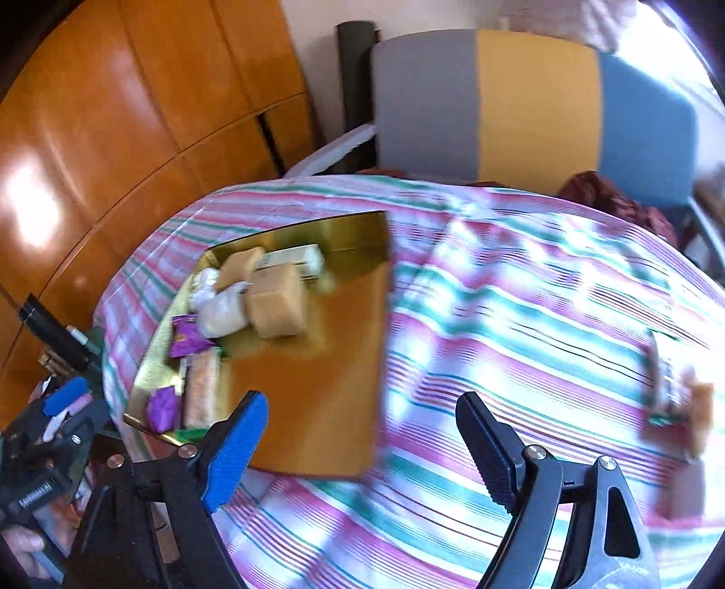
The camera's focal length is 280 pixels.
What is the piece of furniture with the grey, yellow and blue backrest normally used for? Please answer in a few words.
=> Sitting on
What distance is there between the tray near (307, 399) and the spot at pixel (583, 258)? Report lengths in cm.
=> I get 35.7 cm.
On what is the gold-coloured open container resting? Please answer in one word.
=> Cloth
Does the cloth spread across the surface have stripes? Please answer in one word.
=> Yes
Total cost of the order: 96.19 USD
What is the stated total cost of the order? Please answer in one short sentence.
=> The total cost of the order is 96.19 USD.
